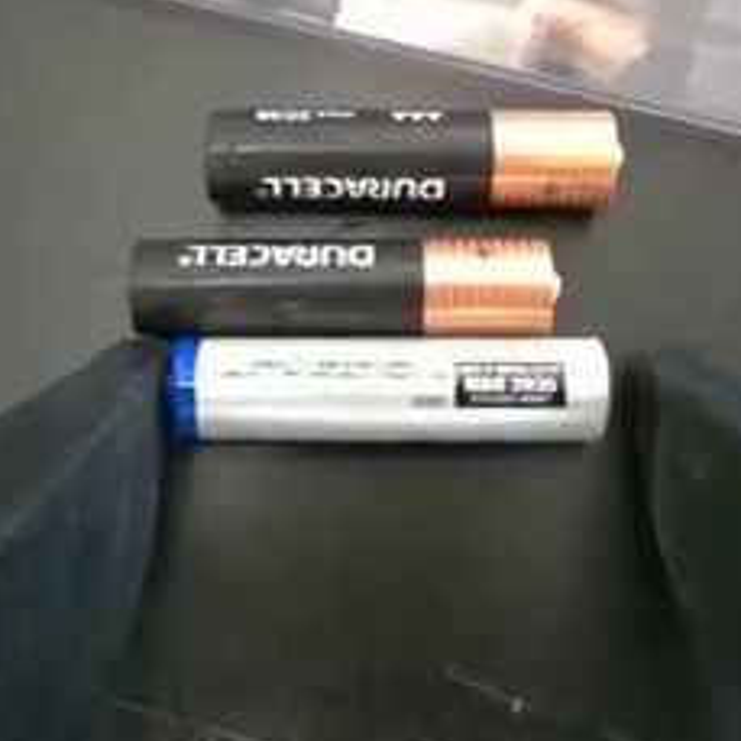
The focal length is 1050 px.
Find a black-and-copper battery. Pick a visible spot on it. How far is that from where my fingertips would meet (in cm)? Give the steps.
Where the fingertips would meet: pixel (404, 402), depth ≈ 11.0 cm
Black-and-copper battery: pixel (215, 286), depth ≈ 10.2 cm
Forward = object depth - fingertip depth = 10.2 - 11.0 = -0.8 cm
Right of the fingertips ≈ -1.9 cm
Down from the fingertips ≈ -1.3 cm
Total distance = √(forward² + right² + down²) = √((-0.8)² + (-1.9)² + (-1.3)²) = 2.4 cm
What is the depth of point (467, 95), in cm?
11.1
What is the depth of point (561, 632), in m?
0.10
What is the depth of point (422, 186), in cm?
10.5
